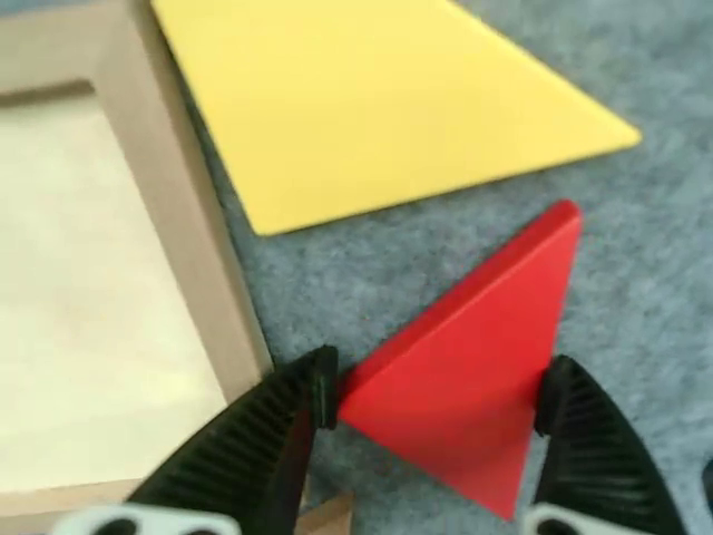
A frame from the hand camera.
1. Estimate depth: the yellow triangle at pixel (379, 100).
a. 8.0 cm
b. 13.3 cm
a.
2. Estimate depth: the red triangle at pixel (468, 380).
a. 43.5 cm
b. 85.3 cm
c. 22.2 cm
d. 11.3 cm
d.
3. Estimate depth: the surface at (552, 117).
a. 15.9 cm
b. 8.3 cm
b.
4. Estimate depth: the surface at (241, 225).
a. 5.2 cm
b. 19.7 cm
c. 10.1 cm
c.
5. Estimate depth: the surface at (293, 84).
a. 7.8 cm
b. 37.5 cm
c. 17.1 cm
a.
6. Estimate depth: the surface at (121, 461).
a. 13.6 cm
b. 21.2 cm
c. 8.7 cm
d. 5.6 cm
a.
